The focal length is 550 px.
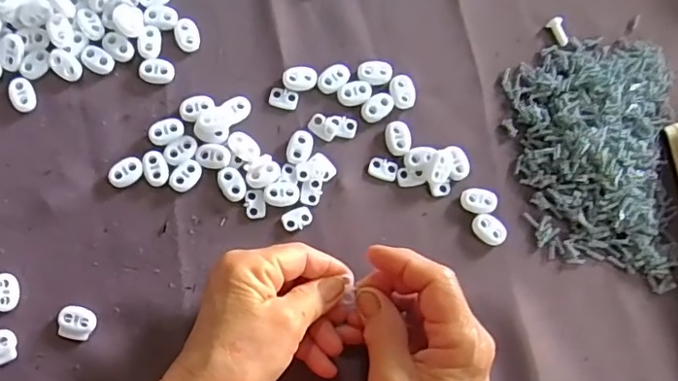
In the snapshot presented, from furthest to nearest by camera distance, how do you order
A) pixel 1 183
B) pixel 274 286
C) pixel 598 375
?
pixel 598 375 → pixel 1 183 → pixel 274 286

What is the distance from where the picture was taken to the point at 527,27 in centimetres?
42.6

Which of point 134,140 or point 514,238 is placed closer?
point 134,140

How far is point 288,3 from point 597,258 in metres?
0.262

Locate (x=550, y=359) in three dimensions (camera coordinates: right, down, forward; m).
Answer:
(0.128, 0.106, 0.360)

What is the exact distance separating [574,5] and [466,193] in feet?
0.536

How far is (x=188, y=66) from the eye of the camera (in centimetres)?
36.5

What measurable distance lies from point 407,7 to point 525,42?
0.276 feet

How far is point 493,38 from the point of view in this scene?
42.0 cm

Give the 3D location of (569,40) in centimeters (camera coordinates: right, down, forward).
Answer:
(15.2, -9.9, 42.5)

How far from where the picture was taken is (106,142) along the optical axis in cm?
33.9

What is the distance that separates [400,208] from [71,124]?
0.721 feet

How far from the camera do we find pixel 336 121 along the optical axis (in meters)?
0.373

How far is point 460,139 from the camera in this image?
0.389 m

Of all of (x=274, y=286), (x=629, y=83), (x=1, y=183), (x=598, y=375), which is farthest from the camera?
(x=629, y=83)

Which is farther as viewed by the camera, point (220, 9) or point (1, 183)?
point (220, 9)

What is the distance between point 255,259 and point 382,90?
0.524 feet

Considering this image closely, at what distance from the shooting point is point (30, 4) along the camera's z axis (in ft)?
1.118

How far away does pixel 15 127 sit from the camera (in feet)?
1.088

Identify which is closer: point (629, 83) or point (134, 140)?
point (134, 140)

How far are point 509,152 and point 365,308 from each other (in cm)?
15.3

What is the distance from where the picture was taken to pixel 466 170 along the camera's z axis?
37.8 centimetres

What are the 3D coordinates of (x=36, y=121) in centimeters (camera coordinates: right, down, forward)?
(-19.5, -4.5, 33.6)
